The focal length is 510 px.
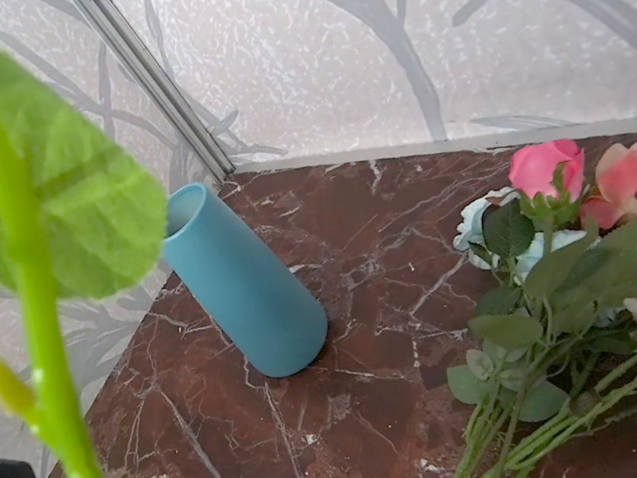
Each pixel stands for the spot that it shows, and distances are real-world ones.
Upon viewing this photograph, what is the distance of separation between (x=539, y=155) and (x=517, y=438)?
0.210 meters

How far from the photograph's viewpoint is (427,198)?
25.73 inches

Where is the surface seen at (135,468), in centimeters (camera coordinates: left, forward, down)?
(22.3, 58.4, 26.7)

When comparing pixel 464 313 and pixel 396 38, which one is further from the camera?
pixel 396 38

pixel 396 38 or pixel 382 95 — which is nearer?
pixel 396 38

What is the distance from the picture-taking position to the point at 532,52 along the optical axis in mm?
606

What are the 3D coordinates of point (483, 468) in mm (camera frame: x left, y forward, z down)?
(-122, 439, 170)

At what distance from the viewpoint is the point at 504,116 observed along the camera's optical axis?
67.4 centimetres

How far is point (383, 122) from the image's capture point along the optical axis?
0.748 meters

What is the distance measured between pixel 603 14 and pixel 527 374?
0.319 meters

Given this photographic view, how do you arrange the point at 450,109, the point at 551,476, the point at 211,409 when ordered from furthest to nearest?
the point at 450,109 > the point at 211,409 > the point at 551,476

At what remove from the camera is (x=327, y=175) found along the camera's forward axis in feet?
2.520

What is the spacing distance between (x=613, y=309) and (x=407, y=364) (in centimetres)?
15.9

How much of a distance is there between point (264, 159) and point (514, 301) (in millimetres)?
545

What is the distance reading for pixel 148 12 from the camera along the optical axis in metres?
0.746

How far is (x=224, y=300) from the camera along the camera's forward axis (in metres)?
0.494

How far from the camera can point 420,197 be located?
659 mm

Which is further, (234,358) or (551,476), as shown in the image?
(234,358)

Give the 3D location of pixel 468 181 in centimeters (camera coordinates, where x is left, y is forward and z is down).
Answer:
(-15.2, 64.0, -5.5)

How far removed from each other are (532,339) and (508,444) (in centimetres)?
7.5

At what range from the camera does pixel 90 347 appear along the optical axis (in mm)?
764

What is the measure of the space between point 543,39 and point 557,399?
1.093 ft

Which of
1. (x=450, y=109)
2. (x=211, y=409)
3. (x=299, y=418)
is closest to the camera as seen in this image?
(x=299, y=418)
